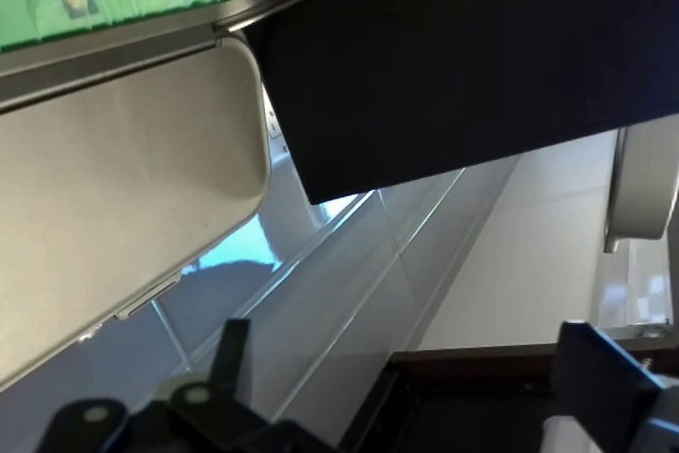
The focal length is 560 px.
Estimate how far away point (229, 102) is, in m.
0.33
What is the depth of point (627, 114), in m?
0.26
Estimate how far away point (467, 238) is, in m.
1.05
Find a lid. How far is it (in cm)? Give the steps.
Position in the image: (10, 223)
Edge pixels: (24, 106), (84, 333)
Size in pixels = √((84 − 24)² + (333 − 106)²) = 235 px
Physical size ≈ 10.5 cm
Distance = focal length × physical size / size in pixels = 560 × 10.5 / 235 = 25.0 cm
